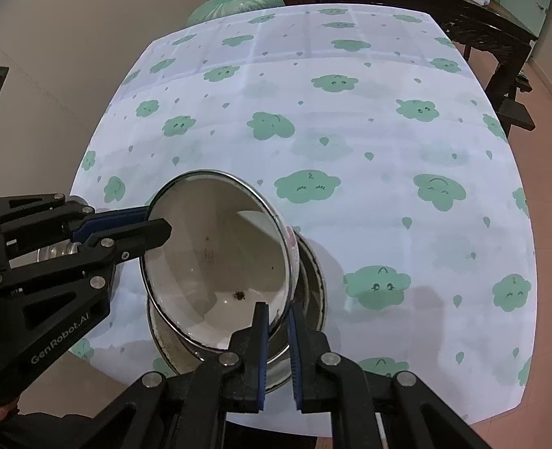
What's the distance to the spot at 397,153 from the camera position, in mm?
267 millimetres

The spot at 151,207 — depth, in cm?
14.2 centimetres

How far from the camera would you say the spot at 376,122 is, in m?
0.286 metres

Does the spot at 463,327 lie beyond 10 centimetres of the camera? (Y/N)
Y

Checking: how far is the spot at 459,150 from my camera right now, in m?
0.249 metres

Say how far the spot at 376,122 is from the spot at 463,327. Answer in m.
0.265 metres

